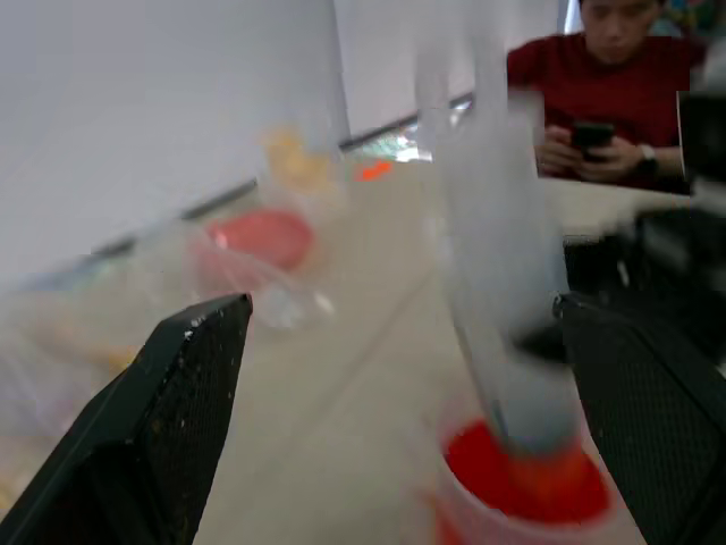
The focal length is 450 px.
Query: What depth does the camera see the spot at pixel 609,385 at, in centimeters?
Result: 8.0 cm
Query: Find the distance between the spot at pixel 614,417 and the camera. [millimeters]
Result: 79 mm
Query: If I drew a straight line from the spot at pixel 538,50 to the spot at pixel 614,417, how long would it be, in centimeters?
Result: 123.0 cm
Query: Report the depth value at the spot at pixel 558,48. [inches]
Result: 42.0 in
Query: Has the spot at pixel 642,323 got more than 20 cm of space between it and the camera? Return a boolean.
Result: false
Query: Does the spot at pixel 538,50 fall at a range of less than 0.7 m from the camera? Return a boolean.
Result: false
